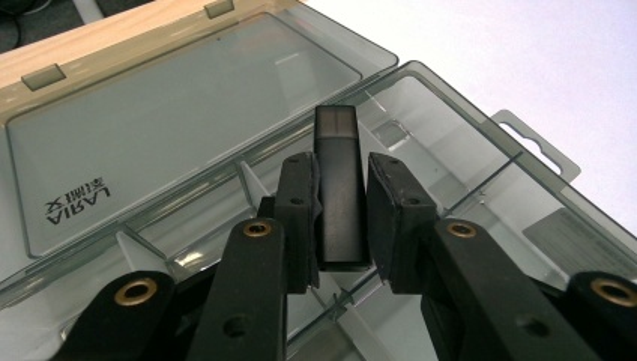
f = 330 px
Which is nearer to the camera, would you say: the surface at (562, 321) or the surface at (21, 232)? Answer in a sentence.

Between the surface at (562, 321) and the surface at (21, 232), the one more in the foreground is the surface at (562, 321).

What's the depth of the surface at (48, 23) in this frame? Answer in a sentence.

The range from the camera to the surface at (48, 23) is 121.1 centimetres.

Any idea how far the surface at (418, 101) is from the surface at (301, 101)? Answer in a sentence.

The straight-line distance between the surface at (418, 101) and the surface at (301, 101) is 6.3 centimetres.

